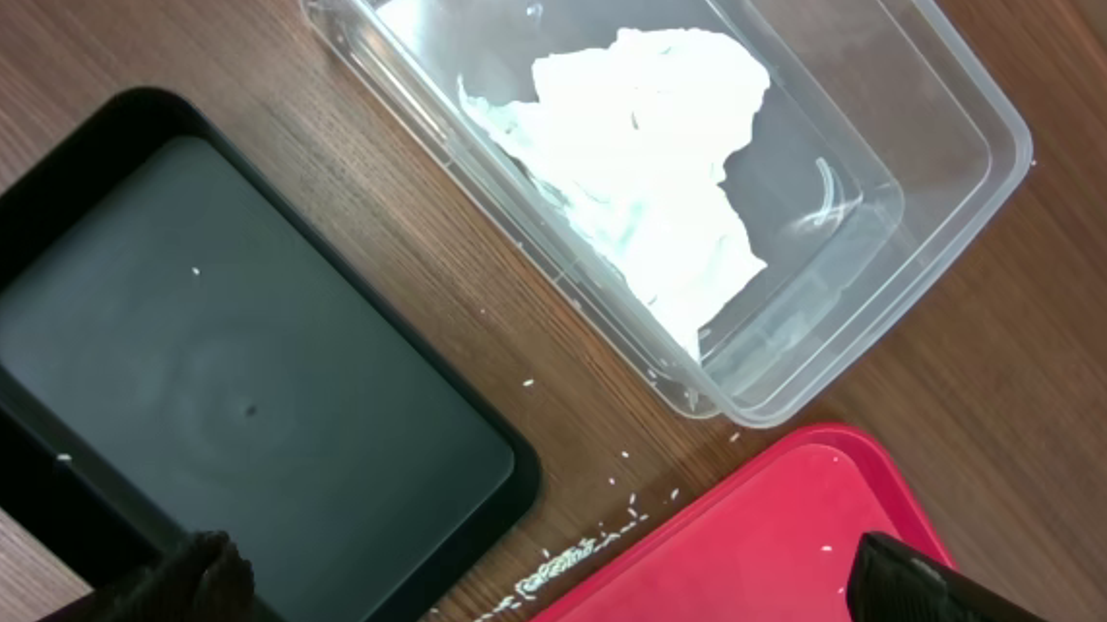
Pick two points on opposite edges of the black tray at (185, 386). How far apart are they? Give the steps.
True span ≈ 19.5 cm
Edge pixels: (58, 553), (346, 268)
Apparent span = √((346 − 58)² + (553 − 268)²) = 405 px
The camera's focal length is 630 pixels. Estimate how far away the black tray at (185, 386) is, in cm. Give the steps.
Distance = focal length × true span ÷ apparent span = 630 × 19.5 ÷ 405 = 30.3 cm
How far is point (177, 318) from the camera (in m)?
0.318
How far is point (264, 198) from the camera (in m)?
0.322
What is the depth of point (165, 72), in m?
0.316
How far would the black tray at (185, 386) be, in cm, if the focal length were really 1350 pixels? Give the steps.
Distance = focal length × true span ÷ apparent span = 1350 × 19.5 ÷ 405 = 65.0 cm
